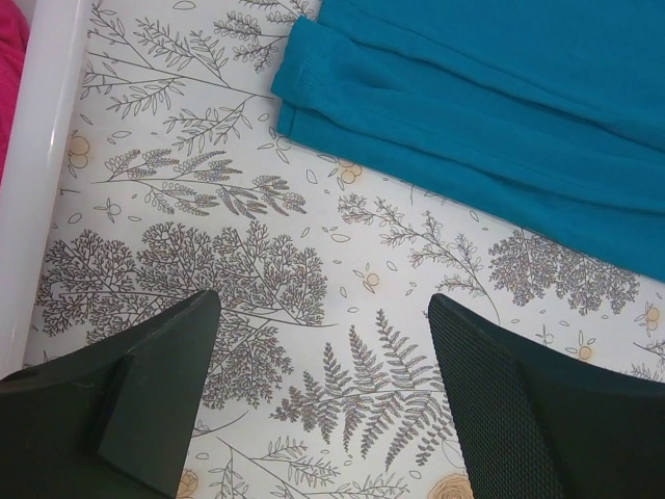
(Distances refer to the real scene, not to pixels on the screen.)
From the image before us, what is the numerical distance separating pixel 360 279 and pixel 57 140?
0.167 m

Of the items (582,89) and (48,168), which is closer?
(48,168)

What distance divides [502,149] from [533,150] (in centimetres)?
2.2

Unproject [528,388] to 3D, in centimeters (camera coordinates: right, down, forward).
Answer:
(3.9, 2.6, 7.7)

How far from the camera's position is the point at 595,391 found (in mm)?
62

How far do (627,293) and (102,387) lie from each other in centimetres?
32.6

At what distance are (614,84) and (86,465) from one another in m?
0.337

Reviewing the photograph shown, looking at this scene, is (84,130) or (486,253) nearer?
(84,130)

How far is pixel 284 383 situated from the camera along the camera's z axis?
9.33 inches

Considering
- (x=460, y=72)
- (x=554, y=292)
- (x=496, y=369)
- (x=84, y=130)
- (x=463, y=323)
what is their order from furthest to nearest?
(x=554, y=292), (x=460, y=72), (x=84, y=130), (x=463, y=323), (x=496, y=369)

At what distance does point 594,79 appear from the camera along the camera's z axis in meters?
0.261

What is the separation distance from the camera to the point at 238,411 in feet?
0.763

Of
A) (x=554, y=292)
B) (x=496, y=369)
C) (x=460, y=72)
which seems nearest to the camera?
(x=496, y=369)

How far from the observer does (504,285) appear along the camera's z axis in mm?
262

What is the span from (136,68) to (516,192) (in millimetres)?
233

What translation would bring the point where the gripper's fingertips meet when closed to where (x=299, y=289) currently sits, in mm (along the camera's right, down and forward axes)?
(-13, 3, 86)

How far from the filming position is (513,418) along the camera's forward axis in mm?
83

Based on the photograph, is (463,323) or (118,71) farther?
(118,71)

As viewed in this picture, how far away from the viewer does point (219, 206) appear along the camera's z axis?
0.224 m

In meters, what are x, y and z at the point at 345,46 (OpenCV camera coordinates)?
(0.011, -0.113, 0.221)

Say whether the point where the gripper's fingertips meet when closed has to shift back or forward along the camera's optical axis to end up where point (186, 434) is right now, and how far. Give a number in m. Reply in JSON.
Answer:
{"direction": "back", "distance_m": 0.030}

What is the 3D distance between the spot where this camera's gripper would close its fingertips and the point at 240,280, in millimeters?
92

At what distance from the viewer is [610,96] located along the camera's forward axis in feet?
0.868

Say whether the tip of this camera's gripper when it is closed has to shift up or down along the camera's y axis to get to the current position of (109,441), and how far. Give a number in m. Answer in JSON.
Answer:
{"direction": "down", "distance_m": 0.018}

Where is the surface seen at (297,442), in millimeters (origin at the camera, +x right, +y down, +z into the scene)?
(-16, 112, 241)

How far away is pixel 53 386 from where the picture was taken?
0.064m

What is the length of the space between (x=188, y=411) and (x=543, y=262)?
0.785ft
